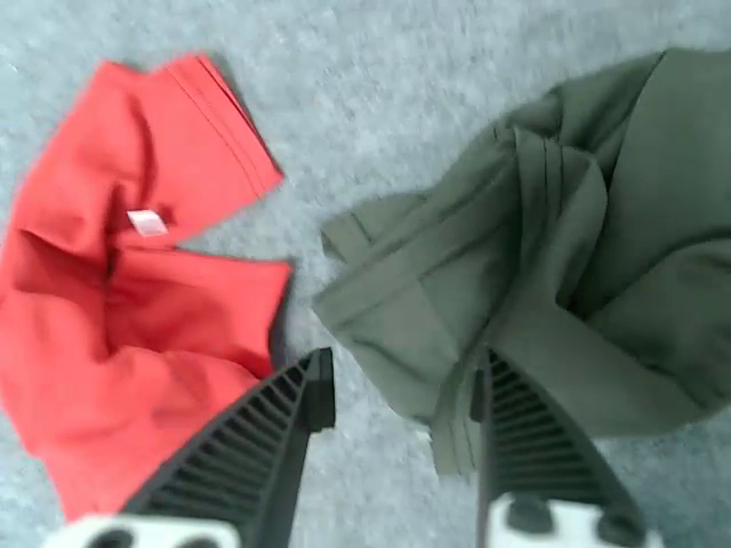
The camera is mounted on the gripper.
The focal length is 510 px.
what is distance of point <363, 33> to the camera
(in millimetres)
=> approximately 289 mm
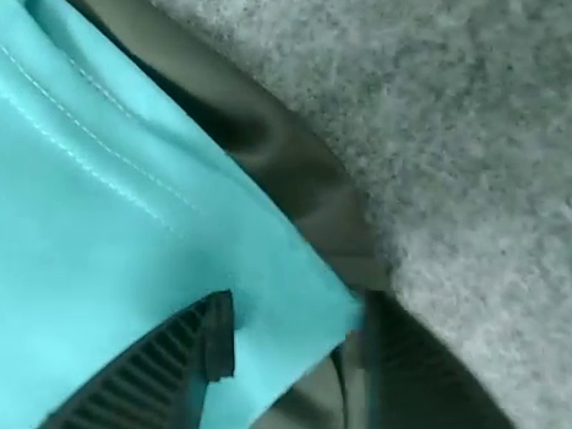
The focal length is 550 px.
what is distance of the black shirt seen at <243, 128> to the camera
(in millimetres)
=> approximately 141 mm
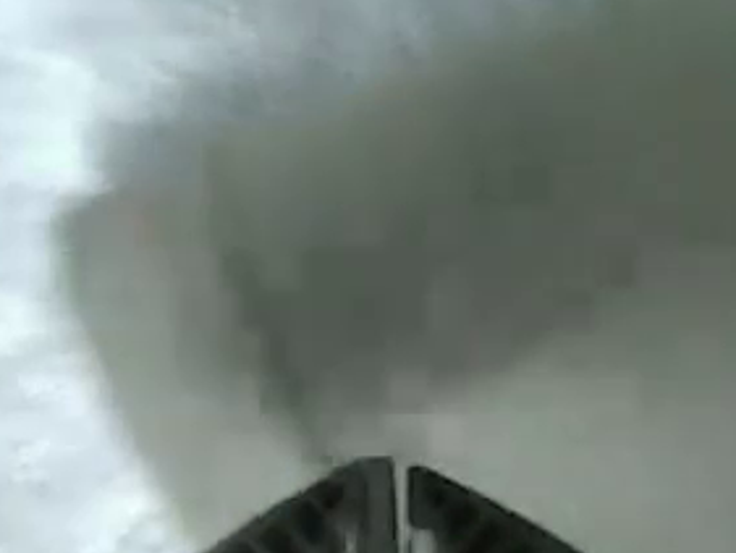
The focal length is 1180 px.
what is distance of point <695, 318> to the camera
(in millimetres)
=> approximately 135 mm
